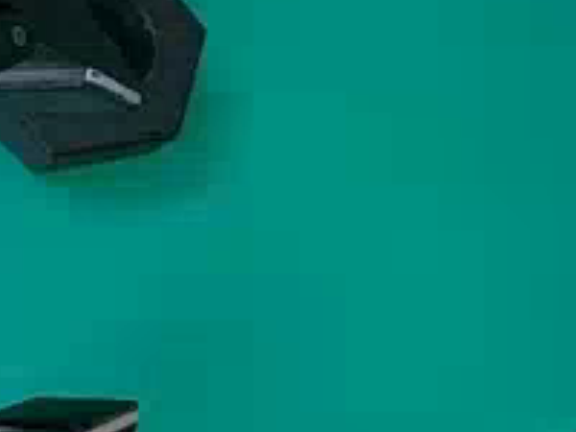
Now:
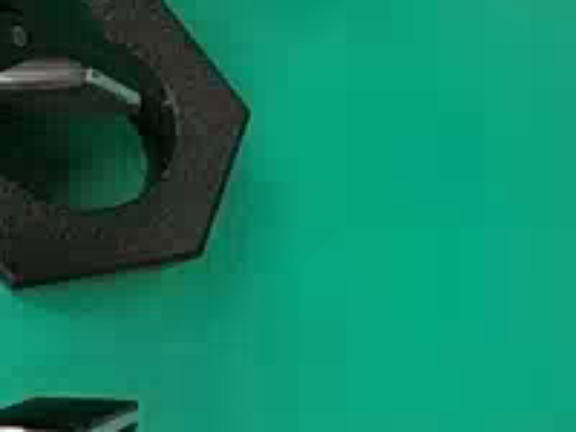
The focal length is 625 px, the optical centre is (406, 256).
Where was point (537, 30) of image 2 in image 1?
out of view
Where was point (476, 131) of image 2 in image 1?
[386, 48]
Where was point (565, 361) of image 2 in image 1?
[464, 232]
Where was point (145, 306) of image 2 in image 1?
[135, 186]
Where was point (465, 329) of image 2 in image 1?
[382, 206]
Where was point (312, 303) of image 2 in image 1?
[261, 185]
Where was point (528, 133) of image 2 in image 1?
[429, 49]
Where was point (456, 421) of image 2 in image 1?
[378, 276]
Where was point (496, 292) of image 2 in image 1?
[406, 177]
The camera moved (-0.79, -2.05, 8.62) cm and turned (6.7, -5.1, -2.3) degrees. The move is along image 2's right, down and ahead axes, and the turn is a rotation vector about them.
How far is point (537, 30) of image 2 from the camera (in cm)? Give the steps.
In image 1: out of view, so can't triangulate
Estimated depth ≈ 33.9 cm
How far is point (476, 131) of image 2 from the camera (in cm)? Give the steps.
In image 1: (386, 48)
Lens distortion: small
Corrected for the turn = (386, 48) rotated by (-6.7, 5.1, 2.3) degrees = (448, 127)
Disparity in x = 448 − 476 = -28 px
Pixels from centre = 448 − 406 = 42 px
Depth = (focal length × move right − pixels from centre × move ahead) / disparity = (625 × (-0.79) − 42 × 8.62) / (-28) = (-493.75 − 362.04) / (-28) = -855.79 / (-28) = 30.6 cm
